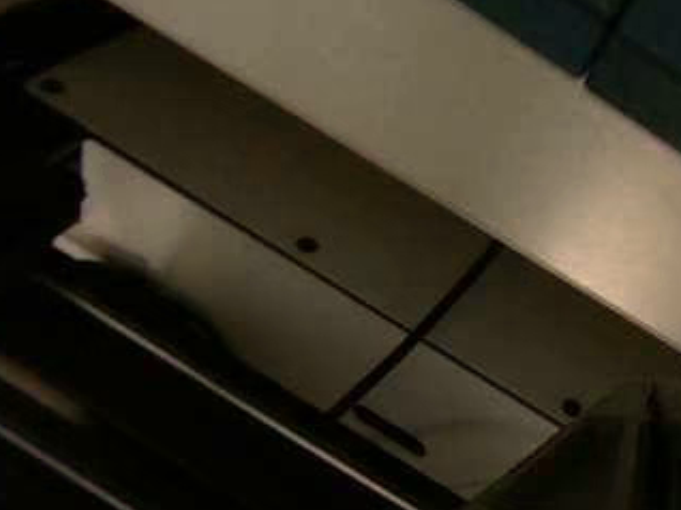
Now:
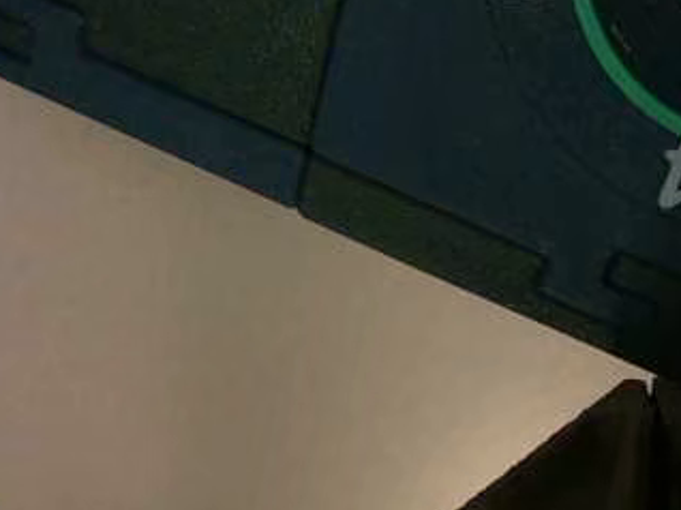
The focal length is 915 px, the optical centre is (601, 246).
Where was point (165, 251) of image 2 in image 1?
out of view
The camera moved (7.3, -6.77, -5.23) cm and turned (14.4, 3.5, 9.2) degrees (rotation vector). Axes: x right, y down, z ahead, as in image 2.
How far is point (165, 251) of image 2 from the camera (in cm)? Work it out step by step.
Match in image 1: out of view, so can't triangulate
Depth by eye ≈ 25.7 cm
